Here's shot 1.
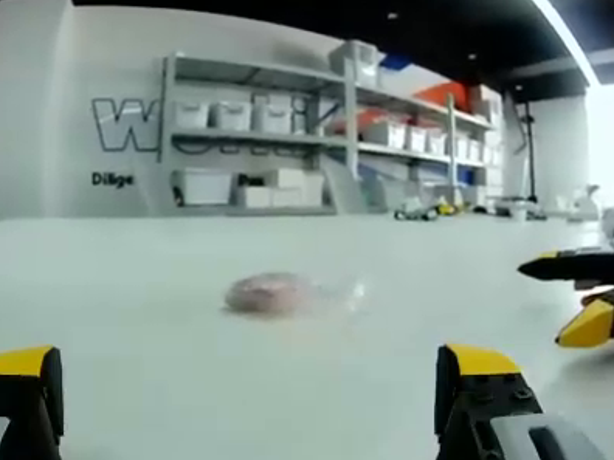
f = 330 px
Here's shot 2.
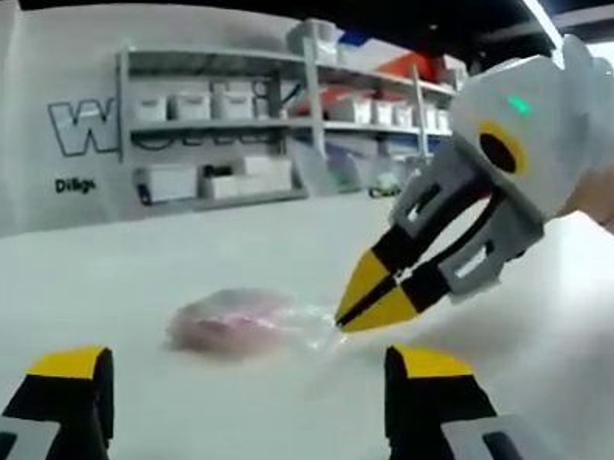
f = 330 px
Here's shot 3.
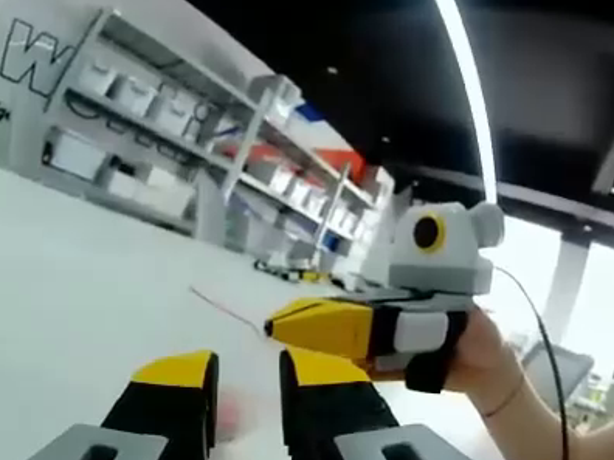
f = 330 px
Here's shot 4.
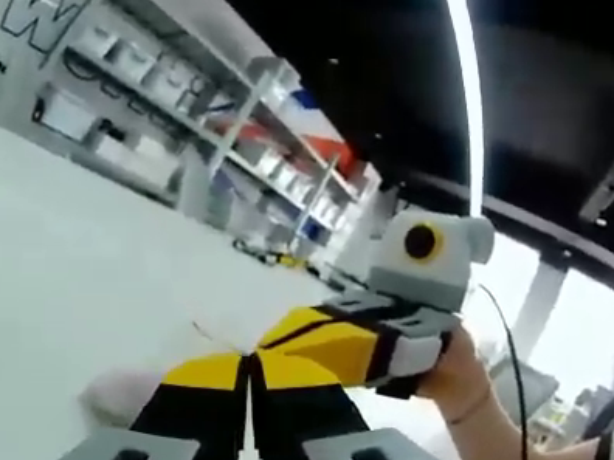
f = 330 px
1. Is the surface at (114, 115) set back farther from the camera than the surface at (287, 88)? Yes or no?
no
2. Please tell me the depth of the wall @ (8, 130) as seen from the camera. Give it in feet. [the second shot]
5.5
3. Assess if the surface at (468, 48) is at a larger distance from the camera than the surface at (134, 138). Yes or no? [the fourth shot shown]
no
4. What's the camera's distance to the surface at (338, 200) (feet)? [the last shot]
16.4
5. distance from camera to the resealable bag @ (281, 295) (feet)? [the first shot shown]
1.0
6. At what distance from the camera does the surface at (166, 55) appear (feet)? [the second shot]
7.0
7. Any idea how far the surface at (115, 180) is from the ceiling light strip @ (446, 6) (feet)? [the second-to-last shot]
8.7
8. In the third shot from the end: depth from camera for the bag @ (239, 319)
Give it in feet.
0.7
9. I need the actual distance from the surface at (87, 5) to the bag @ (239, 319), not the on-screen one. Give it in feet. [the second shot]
11.2
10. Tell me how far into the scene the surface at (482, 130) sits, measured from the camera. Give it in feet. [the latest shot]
9.5
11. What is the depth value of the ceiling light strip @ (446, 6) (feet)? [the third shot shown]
5.5
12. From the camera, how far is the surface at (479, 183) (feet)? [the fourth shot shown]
12.4
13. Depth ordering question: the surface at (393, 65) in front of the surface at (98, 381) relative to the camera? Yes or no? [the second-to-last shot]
no
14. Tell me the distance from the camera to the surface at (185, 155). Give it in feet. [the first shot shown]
9.1
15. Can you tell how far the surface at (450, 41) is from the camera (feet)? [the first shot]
11.1
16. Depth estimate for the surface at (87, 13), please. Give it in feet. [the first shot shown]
7.0
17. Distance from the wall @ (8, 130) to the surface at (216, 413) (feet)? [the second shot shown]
9.4
